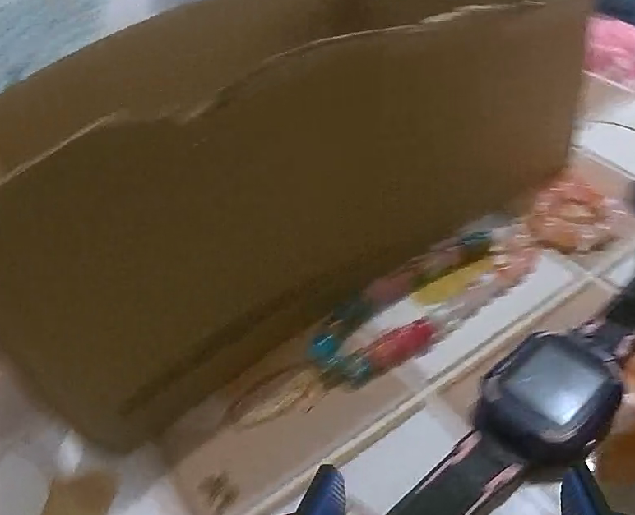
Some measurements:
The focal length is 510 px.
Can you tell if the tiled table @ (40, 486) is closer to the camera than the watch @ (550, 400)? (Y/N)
N.
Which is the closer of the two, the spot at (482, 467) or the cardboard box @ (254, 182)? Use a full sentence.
In this photo, of the spot at (482, 467) and the cardboard box @ (254, 182), the one closer to the camera is the spot at (482, 467).
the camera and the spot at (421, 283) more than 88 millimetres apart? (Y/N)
Y.
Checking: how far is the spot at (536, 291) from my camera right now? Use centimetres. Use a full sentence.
The estimated depth of the spot at (536, 291) from the camera is 20.0 centimetres.
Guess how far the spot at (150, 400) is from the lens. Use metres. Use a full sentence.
In camera coordinates, the spot at (150, 400) has a depth of 0.175 metres.
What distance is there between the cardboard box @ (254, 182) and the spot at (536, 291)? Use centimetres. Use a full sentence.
In the real scene, the cardboard box @ (254, 182) and the spot at (536, 291) are separated by 12.4 centimetres, point to point.
